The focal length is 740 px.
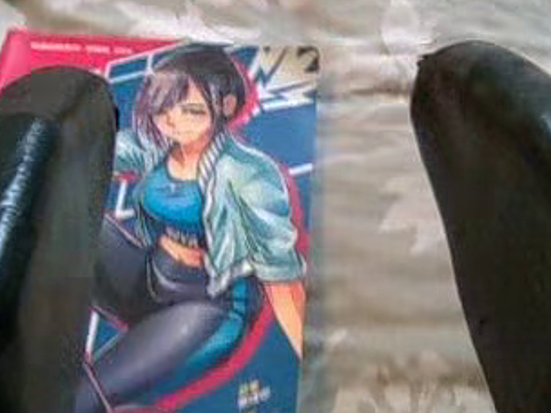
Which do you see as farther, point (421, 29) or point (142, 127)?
point (421, 29)

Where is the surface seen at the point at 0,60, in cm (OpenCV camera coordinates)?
(-12.3, -6.5, 31.7)

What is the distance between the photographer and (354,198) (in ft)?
0.952

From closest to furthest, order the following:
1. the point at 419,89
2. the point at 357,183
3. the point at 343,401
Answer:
the point at 419,89
the point at 343,401
the point at 357,183

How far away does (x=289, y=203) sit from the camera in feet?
0.916

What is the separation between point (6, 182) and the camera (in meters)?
0.062

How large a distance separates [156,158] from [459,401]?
145 mm

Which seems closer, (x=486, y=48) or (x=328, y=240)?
(x=486, y=48)

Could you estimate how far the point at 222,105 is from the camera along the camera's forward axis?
305 mm

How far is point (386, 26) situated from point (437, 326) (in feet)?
0.518

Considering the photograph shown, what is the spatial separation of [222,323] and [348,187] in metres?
0.081

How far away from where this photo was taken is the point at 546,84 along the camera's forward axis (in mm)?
75

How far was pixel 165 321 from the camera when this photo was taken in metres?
0.249

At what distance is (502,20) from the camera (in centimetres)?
35.5

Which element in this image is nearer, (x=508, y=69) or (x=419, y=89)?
(x=508, y=69)

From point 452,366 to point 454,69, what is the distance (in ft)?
0.615

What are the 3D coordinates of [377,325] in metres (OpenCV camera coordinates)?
(0.036, 0.042, 0.261)

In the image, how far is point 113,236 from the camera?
26.8 cm

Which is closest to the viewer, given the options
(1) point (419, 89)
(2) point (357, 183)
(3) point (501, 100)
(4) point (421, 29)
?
(3) point (501, 100)

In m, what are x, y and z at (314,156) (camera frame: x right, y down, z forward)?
(0.015, -0.020, 0.294)

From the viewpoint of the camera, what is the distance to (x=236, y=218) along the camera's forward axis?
0.274 meters

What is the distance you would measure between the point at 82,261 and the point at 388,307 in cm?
19.9

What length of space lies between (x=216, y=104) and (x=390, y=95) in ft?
0.258
